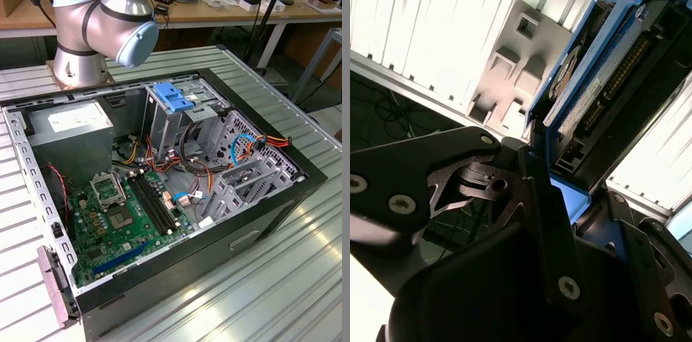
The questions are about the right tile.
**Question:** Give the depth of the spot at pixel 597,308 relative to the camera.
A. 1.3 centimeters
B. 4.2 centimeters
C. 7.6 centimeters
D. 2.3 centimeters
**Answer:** C

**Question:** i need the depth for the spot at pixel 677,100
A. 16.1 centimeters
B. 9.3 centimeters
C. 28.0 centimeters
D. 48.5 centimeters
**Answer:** D

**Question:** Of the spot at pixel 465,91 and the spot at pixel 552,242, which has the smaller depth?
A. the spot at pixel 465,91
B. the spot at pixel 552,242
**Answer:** B

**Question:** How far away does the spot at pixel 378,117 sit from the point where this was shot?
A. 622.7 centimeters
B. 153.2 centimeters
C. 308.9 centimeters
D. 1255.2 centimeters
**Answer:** B

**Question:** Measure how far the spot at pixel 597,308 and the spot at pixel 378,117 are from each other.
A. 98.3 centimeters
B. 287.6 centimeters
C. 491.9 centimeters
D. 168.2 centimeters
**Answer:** D

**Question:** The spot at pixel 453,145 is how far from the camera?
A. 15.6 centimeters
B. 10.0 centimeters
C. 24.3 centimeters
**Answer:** B

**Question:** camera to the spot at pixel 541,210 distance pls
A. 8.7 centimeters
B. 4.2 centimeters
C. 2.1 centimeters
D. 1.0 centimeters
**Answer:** A

